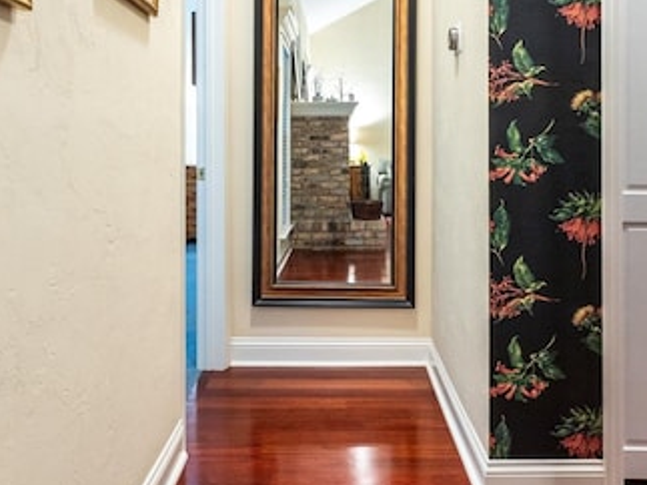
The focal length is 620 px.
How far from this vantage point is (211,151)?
9.97 ft

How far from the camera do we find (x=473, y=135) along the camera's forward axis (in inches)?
81.4

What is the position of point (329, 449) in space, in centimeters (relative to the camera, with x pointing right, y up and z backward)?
(2, -75, -235)

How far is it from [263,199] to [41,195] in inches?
80.2

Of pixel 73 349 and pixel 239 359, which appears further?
pixel 239 359

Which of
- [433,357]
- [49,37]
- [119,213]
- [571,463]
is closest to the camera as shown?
[49,37]

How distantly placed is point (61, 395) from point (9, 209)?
1.40ft

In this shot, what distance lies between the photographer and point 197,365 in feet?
10.4

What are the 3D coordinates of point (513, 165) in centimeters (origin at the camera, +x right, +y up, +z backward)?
(59, 24, -189)

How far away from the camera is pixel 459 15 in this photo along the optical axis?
90.0 inches

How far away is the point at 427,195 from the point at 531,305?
4.35 feet

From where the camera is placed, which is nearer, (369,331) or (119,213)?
(119,213)

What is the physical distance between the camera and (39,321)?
3.83ft

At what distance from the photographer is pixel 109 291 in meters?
1.51

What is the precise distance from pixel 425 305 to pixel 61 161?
2.34 metres

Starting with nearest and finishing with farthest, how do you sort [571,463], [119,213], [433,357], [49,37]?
[49,37]
[119,213]
[571,463]
[433,357]

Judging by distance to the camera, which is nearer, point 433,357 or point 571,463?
point 571,463

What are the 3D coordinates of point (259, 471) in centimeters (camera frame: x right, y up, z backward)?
(-22, -78, -220)

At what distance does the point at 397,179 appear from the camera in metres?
3.18

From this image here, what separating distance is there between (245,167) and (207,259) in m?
0.51

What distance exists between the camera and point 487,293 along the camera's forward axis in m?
1.96

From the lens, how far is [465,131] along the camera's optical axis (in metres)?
2.20

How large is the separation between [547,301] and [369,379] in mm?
1342
